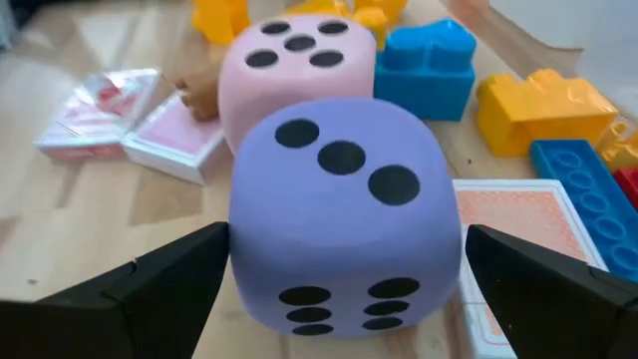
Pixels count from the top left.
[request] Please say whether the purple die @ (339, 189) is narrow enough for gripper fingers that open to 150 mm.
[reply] yes
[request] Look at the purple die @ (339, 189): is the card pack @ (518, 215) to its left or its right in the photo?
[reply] right
